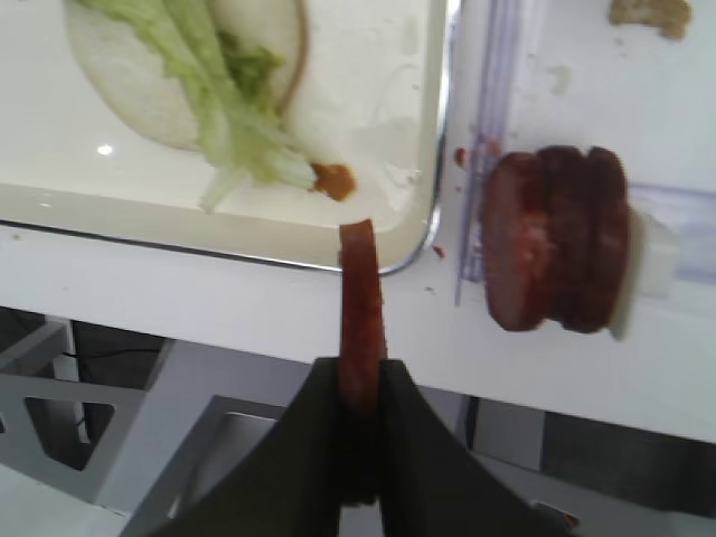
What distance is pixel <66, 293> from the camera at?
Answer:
about 27.8 centimeters
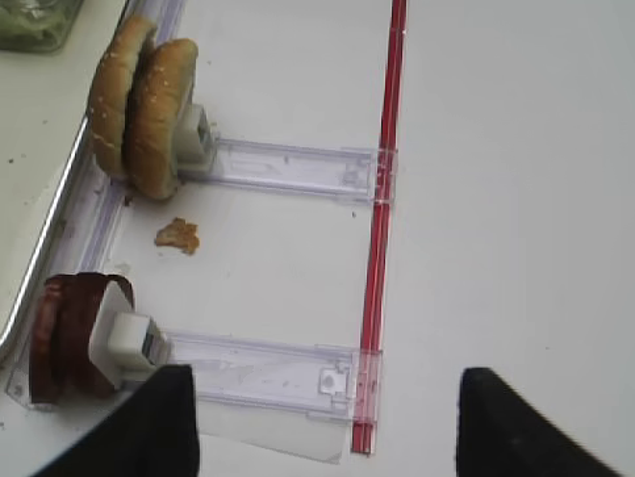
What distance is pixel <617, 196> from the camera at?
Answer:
about 40.1 centimeters
